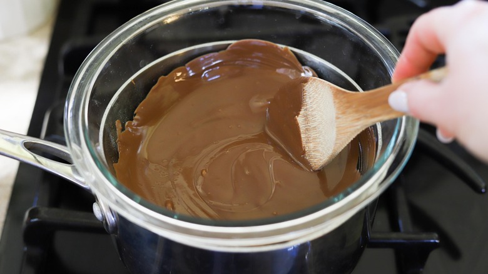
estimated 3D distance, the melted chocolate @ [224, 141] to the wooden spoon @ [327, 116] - 7.1cm
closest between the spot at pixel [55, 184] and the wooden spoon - the wooden spoon
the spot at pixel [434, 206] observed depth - 55.5cm
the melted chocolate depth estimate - 49.3cm
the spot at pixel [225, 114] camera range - 51.0cm
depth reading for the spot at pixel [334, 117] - 45.2cm
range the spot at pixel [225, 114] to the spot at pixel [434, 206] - 16.8cm
